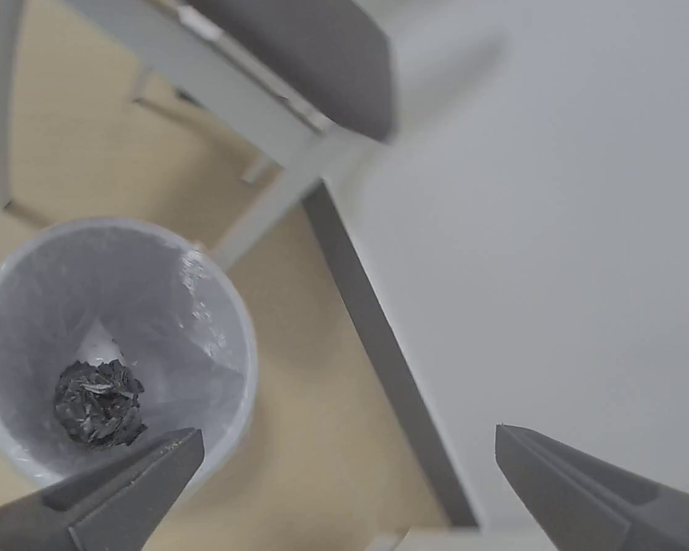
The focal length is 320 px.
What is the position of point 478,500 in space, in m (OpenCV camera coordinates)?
(0.303, 0.511, 0.596)

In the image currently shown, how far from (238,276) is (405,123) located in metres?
0.459

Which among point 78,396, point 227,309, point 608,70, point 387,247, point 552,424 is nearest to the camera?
point 78,396

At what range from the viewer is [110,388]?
207 millimetres

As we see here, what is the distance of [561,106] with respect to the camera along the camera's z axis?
430mm

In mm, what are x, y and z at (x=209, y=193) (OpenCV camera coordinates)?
(-282, -171, 623)

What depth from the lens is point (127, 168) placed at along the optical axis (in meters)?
0.504

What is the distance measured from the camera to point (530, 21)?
1.405ft

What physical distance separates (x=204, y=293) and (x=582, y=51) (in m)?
0.674

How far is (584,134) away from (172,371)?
26.67 inches

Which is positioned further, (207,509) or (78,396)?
(207,509)

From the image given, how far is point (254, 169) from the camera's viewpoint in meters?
0.724

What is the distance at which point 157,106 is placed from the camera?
0.602 meters

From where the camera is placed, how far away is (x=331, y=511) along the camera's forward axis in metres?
0.492

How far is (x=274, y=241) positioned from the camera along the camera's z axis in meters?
0.700

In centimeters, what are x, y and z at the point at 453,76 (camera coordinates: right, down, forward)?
(21.3, -38.8, 54.0)

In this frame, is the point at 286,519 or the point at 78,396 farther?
the point at 286,519

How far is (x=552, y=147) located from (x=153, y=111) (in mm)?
796

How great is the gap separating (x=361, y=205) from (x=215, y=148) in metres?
0.369

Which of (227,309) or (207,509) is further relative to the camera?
(207,509)

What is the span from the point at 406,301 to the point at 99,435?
57.8cm

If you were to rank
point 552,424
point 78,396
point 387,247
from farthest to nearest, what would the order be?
point 387,247 → point 552,424 → point 78,396

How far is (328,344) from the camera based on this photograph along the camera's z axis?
0.675 meters
